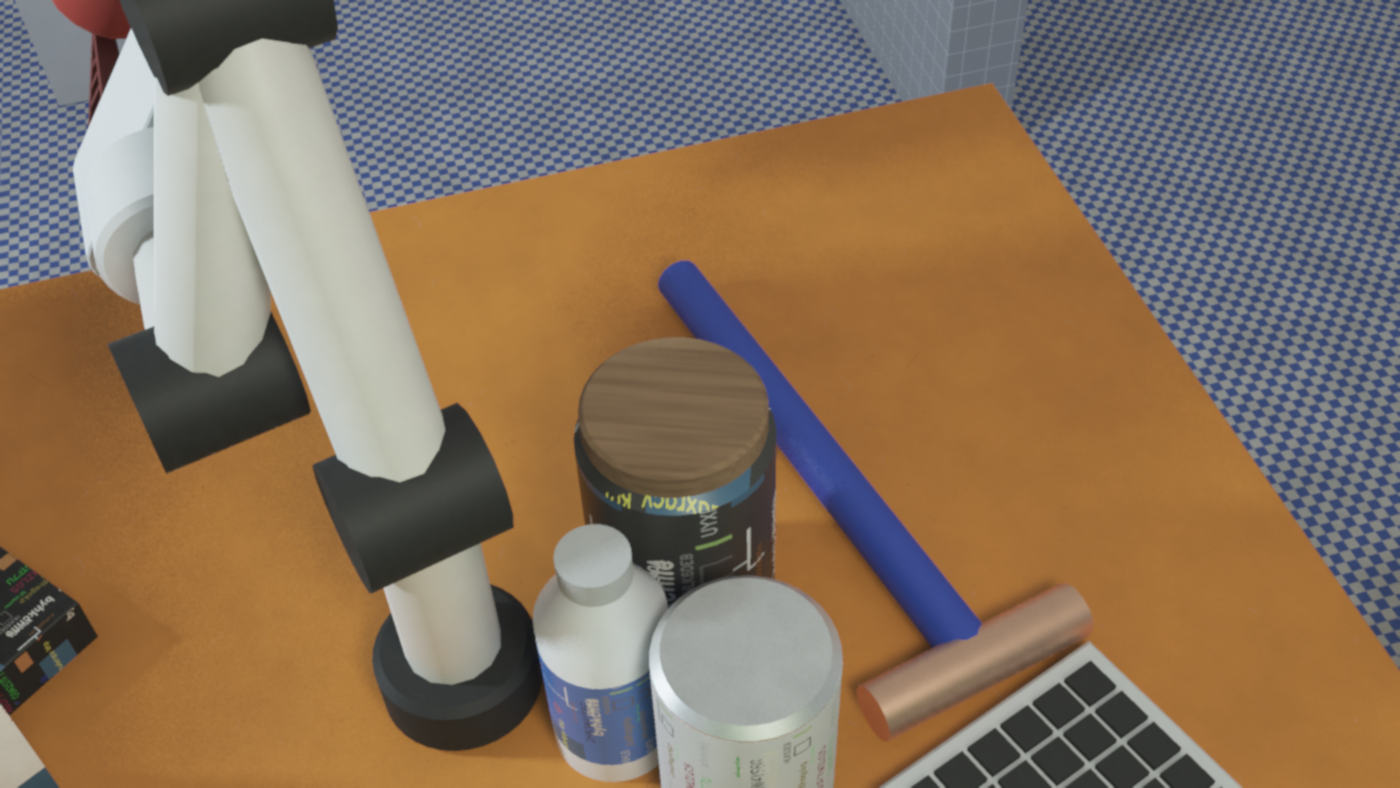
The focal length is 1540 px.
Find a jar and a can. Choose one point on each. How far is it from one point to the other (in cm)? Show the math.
Jar: at (681, 461), depth ~ 61.0 cm
Can: at (746, 687), depth ~ 57.6 cm
Offset in the image plane ~ 8.7 cm
Depth offset = 61.0 - 57.6 = 3.4 cm
Distance = sqrt(offset in the image plane**2 + depth offset**2) = sqrt(8.7**2 + 3.4**2) = 9.3 cm
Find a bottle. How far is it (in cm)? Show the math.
Position in the image: (600, 654)
Edges: (538, 649), (649, 655)
Size in the image = sqrt((649 - 538)**2 + (655 - 649)**2) = 111 px
True size ~ 4.4 cm
Depth = focal length * true size / size in the image = 1540 * 4.4 / 111 = 61.0 cm
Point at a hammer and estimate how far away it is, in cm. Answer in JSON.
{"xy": [889, 549], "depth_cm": 72.1}
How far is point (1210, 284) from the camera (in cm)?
192.9
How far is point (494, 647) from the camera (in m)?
0.672
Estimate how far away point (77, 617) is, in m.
0.712
